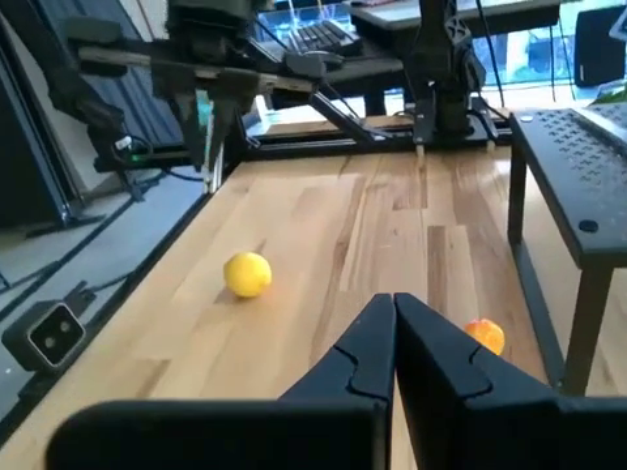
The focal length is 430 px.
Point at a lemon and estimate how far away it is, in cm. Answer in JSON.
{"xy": [247, 269], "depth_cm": 40.7}
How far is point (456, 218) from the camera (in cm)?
49.9
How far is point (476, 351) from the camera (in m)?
0.07
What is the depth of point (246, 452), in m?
0.04
